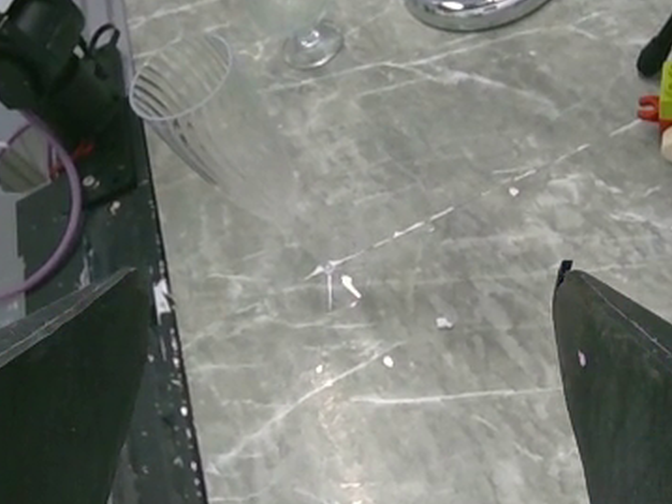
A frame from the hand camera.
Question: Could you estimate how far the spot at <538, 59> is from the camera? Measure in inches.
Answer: 21.4 in.

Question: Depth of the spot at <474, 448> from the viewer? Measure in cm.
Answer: 42.0 cm.

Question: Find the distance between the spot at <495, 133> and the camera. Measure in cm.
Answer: 52.4 cm.

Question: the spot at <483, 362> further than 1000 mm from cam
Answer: No.

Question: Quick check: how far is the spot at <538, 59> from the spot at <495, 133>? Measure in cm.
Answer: 7.5 cm.

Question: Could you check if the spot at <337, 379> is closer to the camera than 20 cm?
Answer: No.

